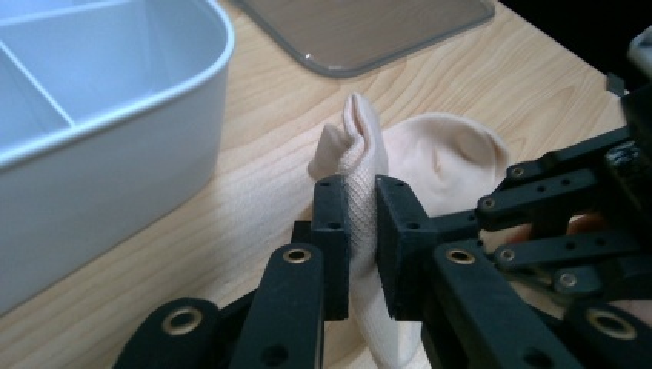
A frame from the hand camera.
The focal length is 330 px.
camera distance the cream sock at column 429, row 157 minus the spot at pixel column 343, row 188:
100mm
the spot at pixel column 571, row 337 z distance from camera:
54mm
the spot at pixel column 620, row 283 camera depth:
102mm
